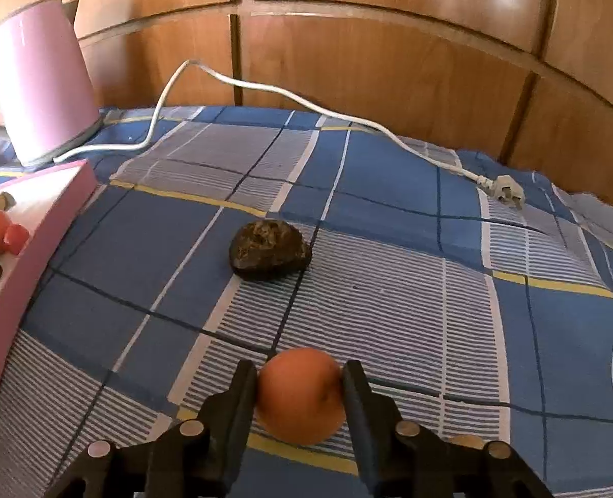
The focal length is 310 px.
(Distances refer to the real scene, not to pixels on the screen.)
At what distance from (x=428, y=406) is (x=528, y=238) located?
0.168 meters

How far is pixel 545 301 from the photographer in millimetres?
188

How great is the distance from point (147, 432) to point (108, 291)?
98 mm

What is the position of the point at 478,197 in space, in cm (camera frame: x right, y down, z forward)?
(14.9, -4.9, 24.0)

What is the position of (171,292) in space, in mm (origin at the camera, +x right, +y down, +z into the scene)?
(-82, 25, 175)

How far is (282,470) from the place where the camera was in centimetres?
10.9

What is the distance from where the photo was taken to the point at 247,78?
38.9cm

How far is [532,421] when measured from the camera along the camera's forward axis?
4.88 inches

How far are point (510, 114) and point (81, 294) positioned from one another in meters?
0.491

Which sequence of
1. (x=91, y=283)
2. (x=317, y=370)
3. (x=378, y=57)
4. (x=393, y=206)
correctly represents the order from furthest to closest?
(x=378, y=57)
(x=393, y=206)
(x=91, y=283)
(x=317, y=370)

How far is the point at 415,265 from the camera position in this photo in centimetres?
20.6

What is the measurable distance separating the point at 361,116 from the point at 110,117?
1.242 feet

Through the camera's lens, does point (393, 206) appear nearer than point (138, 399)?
No

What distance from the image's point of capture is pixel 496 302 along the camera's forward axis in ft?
0.616

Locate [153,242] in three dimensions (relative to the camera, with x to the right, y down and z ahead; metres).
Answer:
(-0.109, -0.007, 0.205)

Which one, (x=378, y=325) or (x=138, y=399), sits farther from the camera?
(x=378, y=325)

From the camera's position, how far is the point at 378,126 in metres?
0.338

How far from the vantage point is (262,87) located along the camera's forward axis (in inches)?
13.28

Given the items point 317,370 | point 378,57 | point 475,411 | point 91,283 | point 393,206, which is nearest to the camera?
point 317,370

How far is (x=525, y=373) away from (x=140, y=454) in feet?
0.665

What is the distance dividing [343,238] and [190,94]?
1.199 ft

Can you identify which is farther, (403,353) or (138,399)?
(403,353)

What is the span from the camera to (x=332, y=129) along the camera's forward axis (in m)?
0.330
